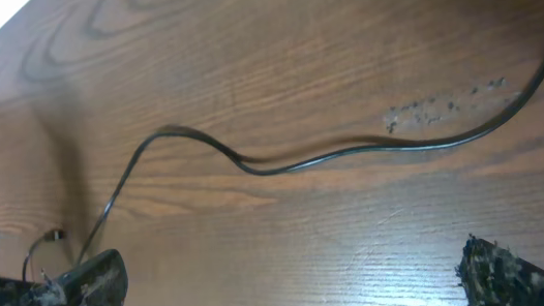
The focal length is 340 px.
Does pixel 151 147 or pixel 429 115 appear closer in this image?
pixel 429 115

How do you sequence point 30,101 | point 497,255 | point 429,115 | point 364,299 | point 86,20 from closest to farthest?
point 497,255 → point 429,115 → point 364,299 → point 86,20 → point 30,101

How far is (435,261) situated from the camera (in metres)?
0.213

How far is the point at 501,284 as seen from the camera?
0.244ft

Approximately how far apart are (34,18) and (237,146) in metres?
0.432

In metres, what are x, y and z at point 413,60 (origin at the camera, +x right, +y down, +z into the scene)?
(0.094, -0.061, 0.219)

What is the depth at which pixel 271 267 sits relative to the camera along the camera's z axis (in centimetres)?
28.5

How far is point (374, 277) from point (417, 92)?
5.20 inches

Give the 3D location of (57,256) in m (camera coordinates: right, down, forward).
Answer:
(-0.312, 0.152, 0.493)

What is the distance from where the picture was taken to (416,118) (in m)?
0.219

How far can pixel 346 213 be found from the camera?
24.7 cm

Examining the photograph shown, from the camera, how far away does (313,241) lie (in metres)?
0.262

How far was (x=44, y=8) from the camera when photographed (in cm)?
49.4

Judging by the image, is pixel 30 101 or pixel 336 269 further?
pixel 30 101

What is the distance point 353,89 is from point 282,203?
0.350 feet

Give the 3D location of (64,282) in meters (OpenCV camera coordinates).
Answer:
(-0.046, 0.029, 0.075)

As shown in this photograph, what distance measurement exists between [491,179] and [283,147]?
0.148 meters

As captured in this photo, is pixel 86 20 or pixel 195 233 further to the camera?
pixel 86 20

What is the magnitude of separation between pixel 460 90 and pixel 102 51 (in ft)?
1.302

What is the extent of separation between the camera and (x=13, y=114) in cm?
56.2

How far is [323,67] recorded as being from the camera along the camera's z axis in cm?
25.5

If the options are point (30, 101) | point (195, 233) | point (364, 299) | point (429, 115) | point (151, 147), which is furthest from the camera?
point (30, 101)

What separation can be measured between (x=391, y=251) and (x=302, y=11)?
19.2 cm
